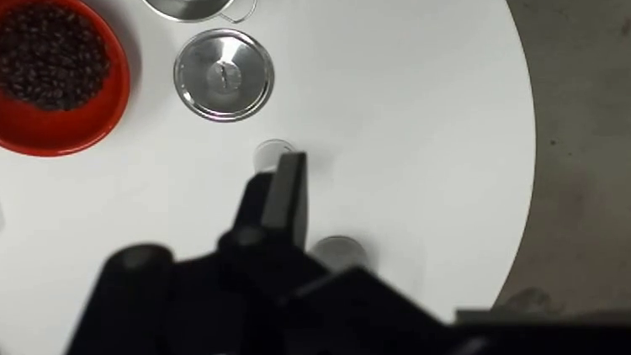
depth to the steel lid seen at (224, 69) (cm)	61.9
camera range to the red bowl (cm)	59.0
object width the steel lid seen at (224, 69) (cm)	9.8
